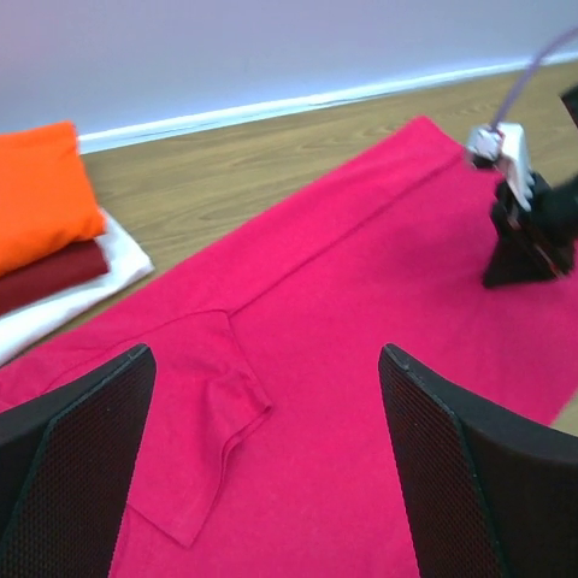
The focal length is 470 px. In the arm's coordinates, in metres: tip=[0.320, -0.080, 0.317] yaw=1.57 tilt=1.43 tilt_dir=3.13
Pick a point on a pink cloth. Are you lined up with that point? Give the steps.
Pink cloth: at (265, 478)
Where the gripper would land, going straight down: (248, 500)
Error right in the picture ≈ 0.015 m
Error up in the picture ≈ 0.017 m
Picture right, in the arm's axes = (cos(yaw), sin(yaw)) = (cos(1.57), sin(1.57)) = (0.001, 1.000)
Picture up, in the arm's axes = (-sin(yaw), cos(yaw)) = (-1.000, 0.001)
Move = error right * picture right + error up * picture up = 0.015 * (0.001, 1.000) + 0.017 * (-1.000, 0.001) = (-0.017, 0.015) m
Goal = tip + move = (0.320, -0.080) + (-0.017, 0.015) = (0.303, -0.065) m
Distance to move = sqrt((-0.017)^2 + 0.015^2) = 0.023 m
Lined up (within 0.02 m)? 0.023 >= 0.02, so no
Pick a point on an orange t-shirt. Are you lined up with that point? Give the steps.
Orange t-shirt: at (0, 201)
Where the gripper would land, going straight down: (248, 500)
Error right in the picture ≈ -0.236 m
Error up in the picture ≈ 0.233 m
Picture right, in the arm's axes = (cos(yaw), sin(yaw)) = (cos(1.57), sin(1.57)) = (0.001, 1.000)
Picture up, in the arm's axes = (-sin(yaw), cos(yaw)) = (-1.000, 0.001)
Move = error right * picture right + error up * picture up = -0.236 * (0.001, 1.000) + 0.233 * (-1.000, 0.001) = (-0.233, -0.236) m
Goal = tip + move = (0.320, -0.080) + (-0.233, -0.236) = (0.087, -0.316) m
Distance to move = sqrt((-0.233)^2 + (-0.236)^2) = 0.332 m
Lined up (within 0.02 m)? 0.332 >= 0.02, so no
